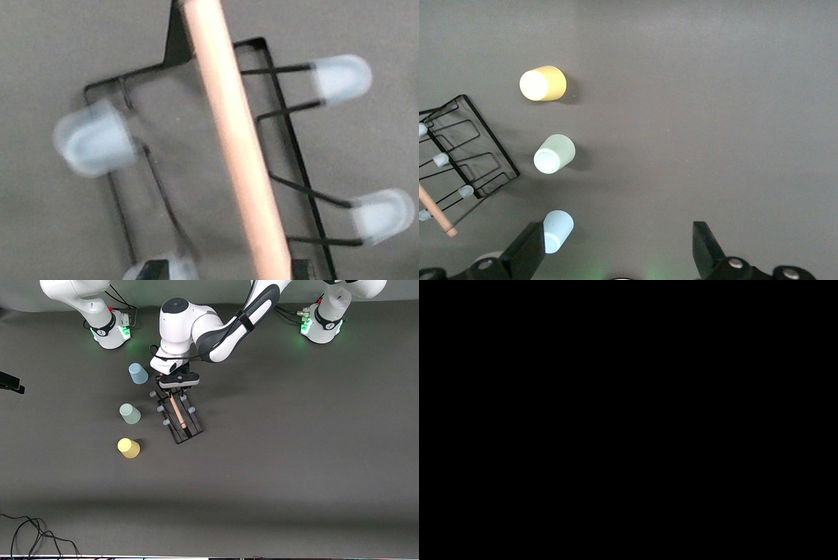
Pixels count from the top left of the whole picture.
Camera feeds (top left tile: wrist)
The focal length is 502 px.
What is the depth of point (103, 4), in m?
0.353
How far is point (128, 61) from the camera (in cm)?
35.3
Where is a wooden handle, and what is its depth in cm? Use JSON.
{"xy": [239, 167], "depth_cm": 18.0}
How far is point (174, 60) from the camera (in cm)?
33.3
